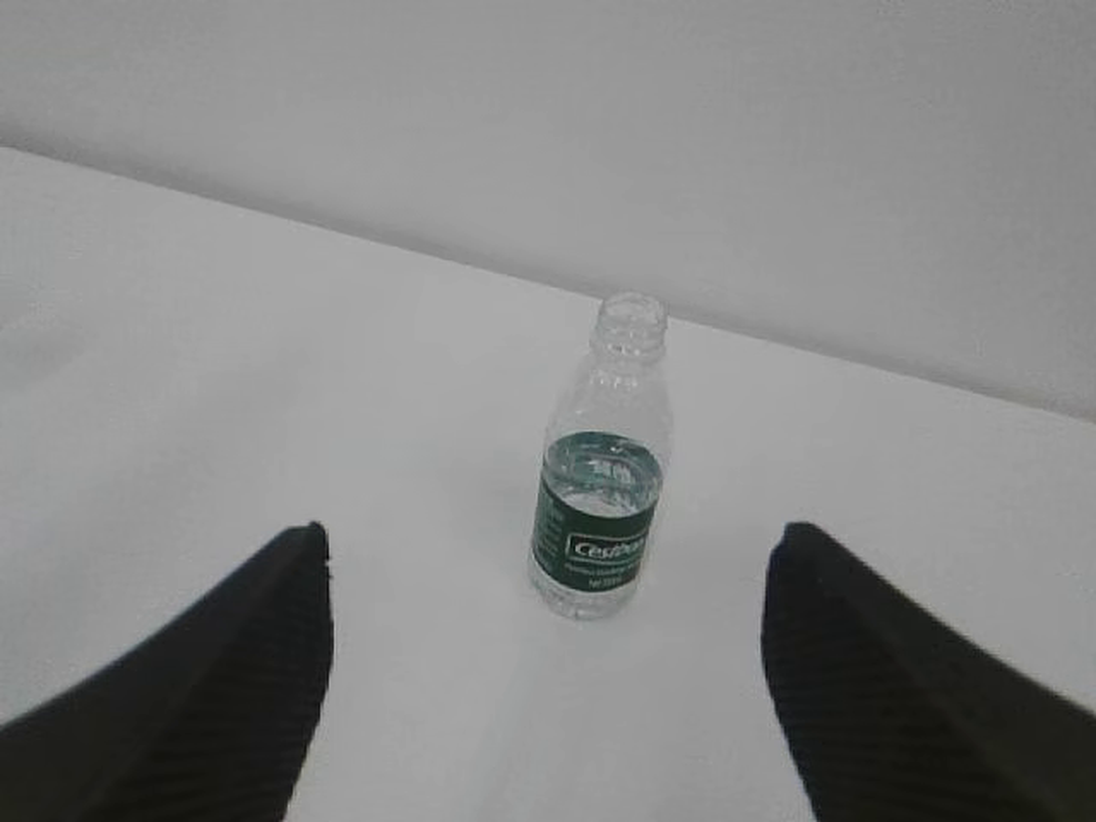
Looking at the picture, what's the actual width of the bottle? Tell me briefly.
Maybe 5.7 centimetres.
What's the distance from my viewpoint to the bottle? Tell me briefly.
About 37.6 centimetres from the camera.
